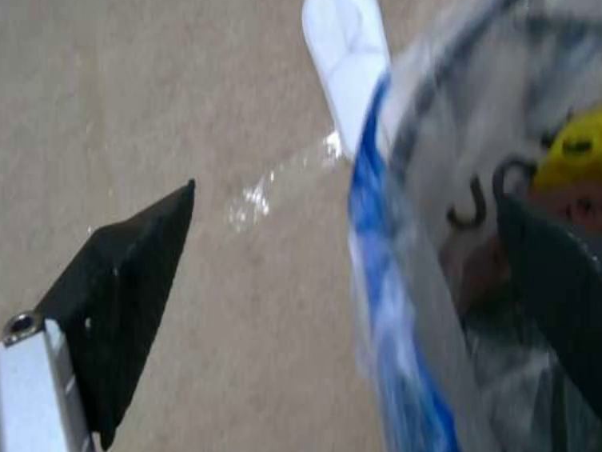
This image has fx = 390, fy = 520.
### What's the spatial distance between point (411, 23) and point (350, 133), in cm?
About 16.3 centimetres

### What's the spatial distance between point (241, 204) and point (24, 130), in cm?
About 47.2 centimetres

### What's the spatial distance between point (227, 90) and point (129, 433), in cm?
About 36.3 centimetres

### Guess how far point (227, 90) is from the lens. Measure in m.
About 0.585 metres

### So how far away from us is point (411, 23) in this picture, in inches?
About 20.7 inches

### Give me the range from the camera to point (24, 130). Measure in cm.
About 70.1 centimetres

